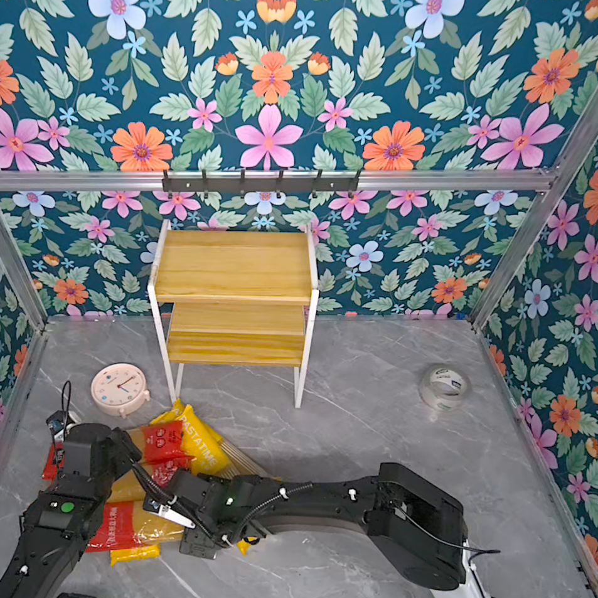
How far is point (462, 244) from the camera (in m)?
1.091
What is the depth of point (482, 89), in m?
0.825
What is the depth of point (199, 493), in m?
0.679
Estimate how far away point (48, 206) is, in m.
1.011
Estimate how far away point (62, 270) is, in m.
1.150
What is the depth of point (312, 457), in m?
0.979
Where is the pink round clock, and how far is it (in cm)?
(120, 389), 105.7 cm
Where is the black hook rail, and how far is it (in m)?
(204, 183), 0.941 m
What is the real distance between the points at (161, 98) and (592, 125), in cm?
79.0
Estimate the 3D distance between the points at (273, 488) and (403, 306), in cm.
81.4
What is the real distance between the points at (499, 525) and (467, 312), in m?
0.595
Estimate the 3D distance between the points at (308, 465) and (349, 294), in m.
0.497
